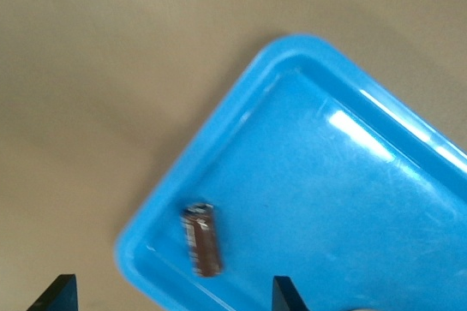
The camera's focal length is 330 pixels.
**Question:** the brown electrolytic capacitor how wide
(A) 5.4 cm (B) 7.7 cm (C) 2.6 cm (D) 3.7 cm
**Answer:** C

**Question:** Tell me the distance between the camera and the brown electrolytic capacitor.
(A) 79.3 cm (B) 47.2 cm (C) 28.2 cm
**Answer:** C

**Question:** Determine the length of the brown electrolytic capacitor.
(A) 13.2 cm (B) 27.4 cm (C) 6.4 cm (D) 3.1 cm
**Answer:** C

